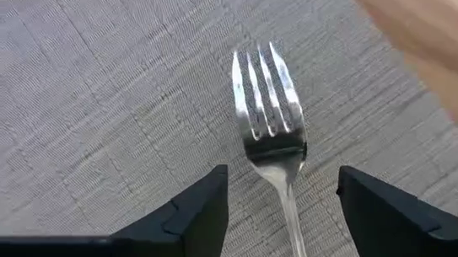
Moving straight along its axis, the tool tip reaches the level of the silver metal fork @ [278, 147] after 0.016 m.
